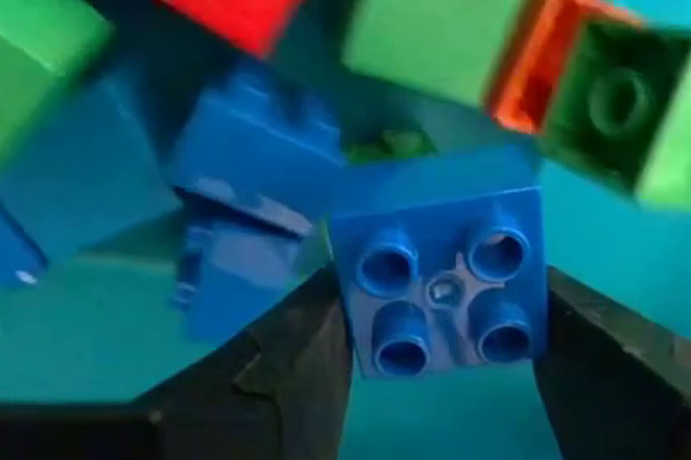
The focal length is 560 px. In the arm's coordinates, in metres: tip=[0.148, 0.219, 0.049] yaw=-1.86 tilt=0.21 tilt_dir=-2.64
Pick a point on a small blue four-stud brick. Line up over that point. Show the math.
Small blue four-stud brick: at (436, 287)
Where the gripper would land: (451, 290)
Error right in the image ≈ -0.006 m
Error up in the image ≈ 0.015 m
Image right, in the arm's axes = (cos(yaw), sin(yaw)) = (cos(-1.86), sin(-1.86)) = (-0.285, -0.958)
Image up, in the arm's axes = (-sin(yaw), cos(yaw)) = (0.958, -0.285)
Move = error right * image right + error up * image up = -0.006 * (-0.285, -0.958) + 0.015 * (0.958, -0.285) = (0.016, 0.001) m
New position = tip + move = (0.148, 0.219) + (0.016, 0.001) = (0.164, 0.220) m
Distance to move = sqrt(0.016^2 + 0.001^2) = 0.016 m
Lined up to begin with (within 0.02 m)? 0.016 < 0.02, so yes
